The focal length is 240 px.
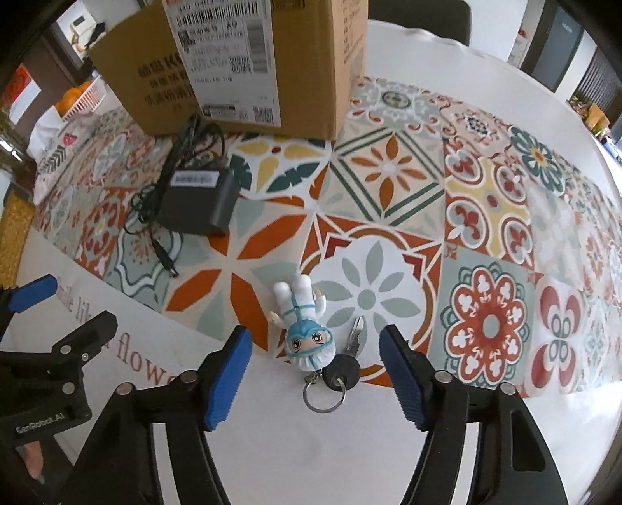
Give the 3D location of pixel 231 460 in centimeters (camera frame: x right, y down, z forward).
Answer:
(-5.7, 13.3, 11.8)

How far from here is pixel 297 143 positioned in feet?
0.583

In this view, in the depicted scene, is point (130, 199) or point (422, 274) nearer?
point (422, 274)

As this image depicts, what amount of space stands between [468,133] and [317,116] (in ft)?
0.503

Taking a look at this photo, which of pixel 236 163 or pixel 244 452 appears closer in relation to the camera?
pixel 244 452

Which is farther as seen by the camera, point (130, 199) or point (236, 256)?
point (130, 199)

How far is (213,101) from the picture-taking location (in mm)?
144

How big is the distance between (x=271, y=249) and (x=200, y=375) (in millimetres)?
96

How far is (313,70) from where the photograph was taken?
0.348 ft

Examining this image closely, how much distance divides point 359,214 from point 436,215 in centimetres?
5.7

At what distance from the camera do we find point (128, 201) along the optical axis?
0.185 m

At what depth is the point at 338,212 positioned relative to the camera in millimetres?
157

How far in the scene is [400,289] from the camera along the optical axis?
14.0 centimetres

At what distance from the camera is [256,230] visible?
159 millimetres

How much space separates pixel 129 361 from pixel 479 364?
0.857ft

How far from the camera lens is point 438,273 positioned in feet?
0.460

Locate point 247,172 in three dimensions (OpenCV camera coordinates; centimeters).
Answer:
(-5.3, -7.5, 17.4)

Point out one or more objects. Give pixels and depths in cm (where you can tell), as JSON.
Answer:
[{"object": "dark chair", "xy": [420, 15]}, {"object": "small white-and-blue figure keychain", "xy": [305, 320], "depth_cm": 11.9}, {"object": "key", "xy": [347, 363], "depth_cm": 12.8}, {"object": "box", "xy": [248, 65], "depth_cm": 10.7}, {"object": "adapter", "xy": [196, 200], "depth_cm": 13.8}]
